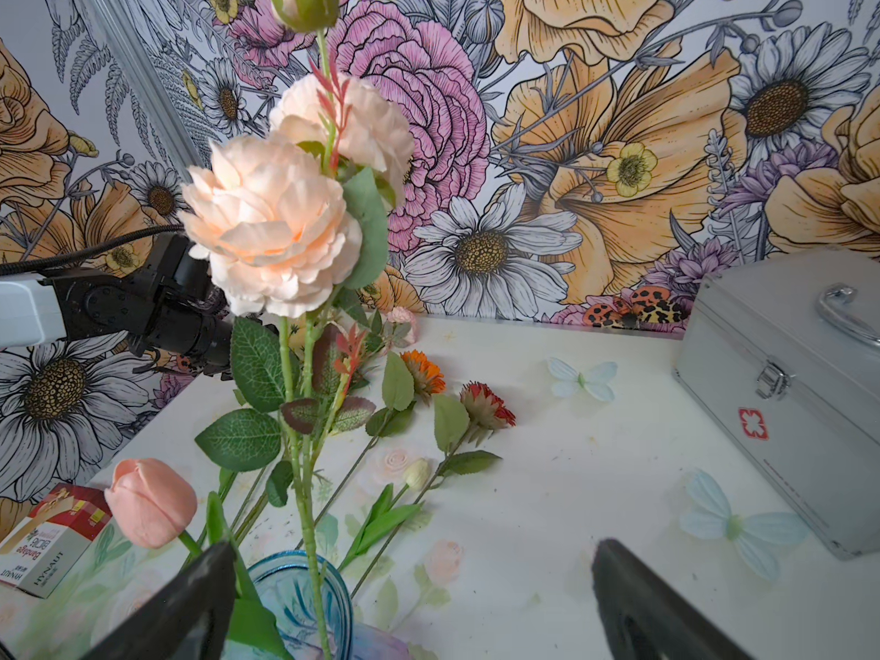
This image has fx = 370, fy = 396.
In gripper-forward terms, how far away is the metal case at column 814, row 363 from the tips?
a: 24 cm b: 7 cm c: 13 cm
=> a
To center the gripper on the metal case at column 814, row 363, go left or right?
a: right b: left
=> a
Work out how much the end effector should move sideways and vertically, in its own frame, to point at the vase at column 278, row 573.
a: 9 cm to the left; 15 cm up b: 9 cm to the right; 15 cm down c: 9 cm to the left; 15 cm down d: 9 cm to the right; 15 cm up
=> c
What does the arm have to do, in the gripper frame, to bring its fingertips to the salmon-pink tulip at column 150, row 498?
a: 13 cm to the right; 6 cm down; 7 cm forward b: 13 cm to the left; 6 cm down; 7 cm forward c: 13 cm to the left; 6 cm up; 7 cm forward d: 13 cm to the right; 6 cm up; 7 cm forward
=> b
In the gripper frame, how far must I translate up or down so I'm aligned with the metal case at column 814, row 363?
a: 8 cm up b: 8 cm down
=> b
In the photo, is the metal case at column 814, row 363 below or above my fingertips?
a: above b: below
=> a
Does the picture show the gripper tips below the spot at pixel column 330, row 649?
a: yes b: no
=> b
